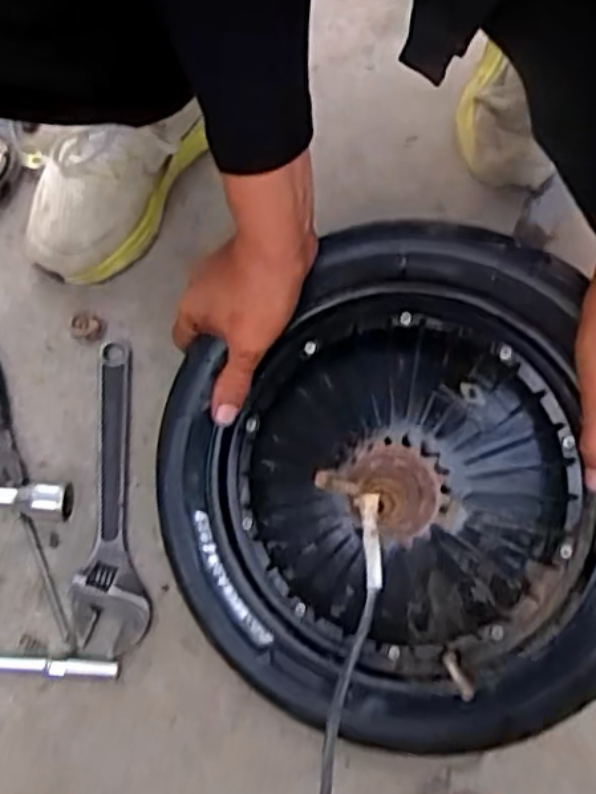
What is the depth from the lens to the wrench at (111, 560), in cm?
62.3
